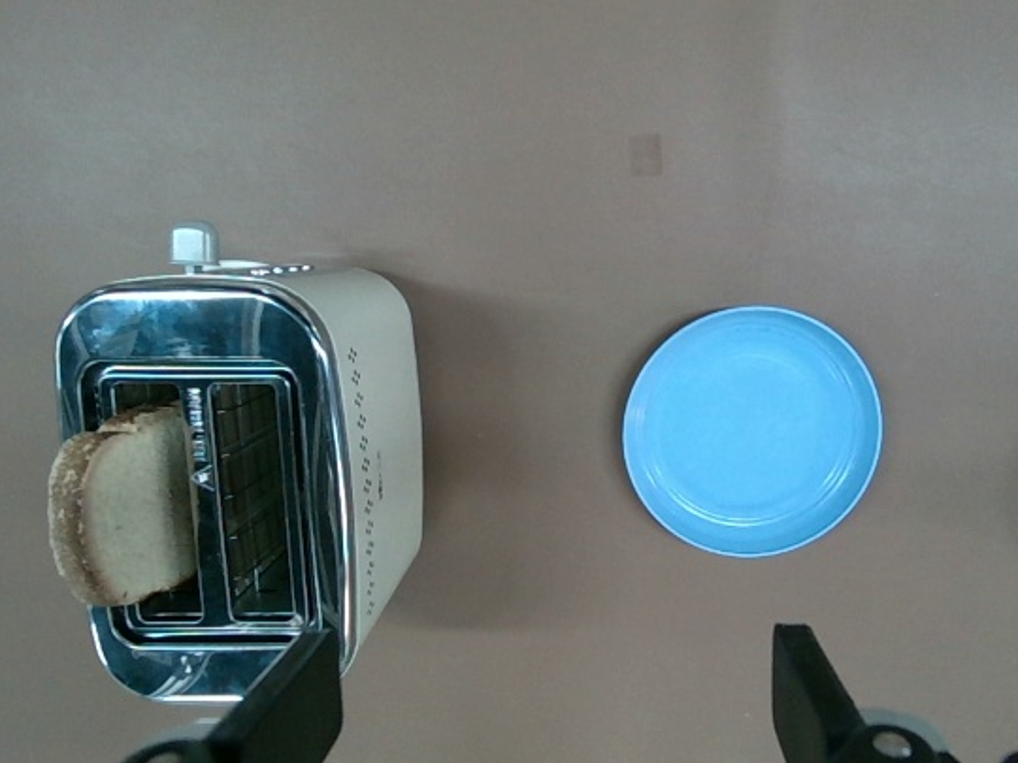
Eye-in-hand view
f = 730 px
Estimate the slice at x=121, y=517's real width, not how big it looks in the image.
0.070 m
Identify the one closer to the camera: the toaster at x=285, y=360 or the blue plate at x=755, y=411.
The toaster
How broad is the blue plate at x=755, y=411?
0.199 m
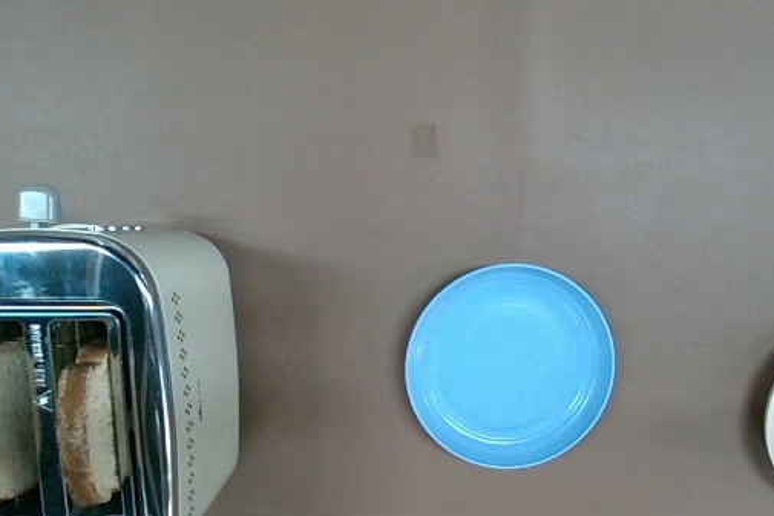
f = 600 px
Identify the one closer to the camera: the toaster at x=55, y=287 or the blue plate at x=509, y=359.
The toaster
